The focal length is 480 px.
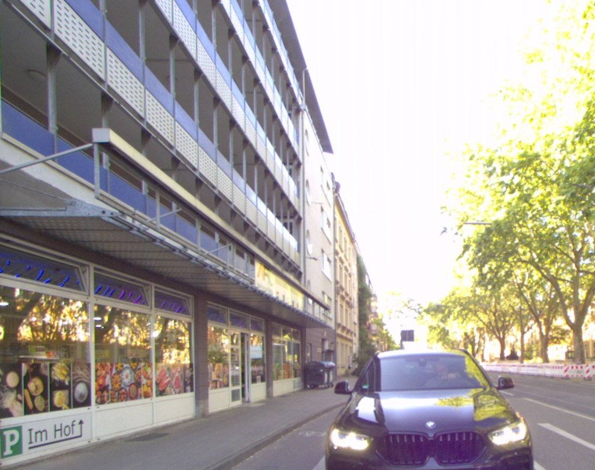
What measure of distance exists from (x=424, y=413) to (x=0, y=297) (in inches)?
225

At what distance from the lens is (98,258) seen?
8.94 metres

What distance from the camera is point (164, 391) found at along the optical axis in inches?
430

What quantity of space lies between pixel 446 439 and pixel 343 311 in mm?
38697

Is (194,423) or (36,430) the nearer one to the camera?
(36,430)

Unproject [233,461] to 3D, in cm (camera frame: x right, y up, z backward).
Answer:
(-101, -355, -761)

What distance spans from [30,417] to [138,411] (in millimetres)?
2735

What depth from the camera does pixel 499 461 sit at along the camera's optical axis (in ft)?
12.2

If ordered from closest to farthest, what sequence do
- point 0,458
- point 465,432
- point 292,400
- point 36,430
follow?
point 465,432 < point 0,458 < point 36,430 < point 292,400

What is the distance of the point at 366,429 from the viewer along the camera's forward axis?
4.21m

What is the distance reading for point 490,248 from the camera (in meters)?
40.7

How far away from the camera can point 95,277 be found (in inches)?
379

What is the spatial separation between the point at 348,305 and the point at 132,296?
35105mm

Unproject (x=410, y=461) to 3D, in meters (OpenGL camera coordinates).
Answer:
(0.93, -1.88, -3.75)

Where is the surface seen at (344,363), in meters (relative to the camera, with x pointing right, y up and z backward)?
(4.12, -10.77, -41.06)

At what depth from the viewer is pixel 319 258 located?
30601mm

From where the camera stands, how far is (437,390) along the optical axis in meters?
5.81

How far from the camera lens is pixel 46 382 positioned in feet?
25.6

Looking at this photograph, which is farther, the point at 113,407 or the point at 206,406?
the point at 206,406

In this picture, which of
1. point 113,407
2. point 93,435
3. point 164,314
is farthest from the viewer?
point 164,314

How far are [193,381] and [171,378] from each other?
111 centimetres

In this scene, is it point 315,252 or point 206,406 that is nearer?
point 206,406

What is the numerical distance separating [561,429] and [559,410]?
4212 millimetres
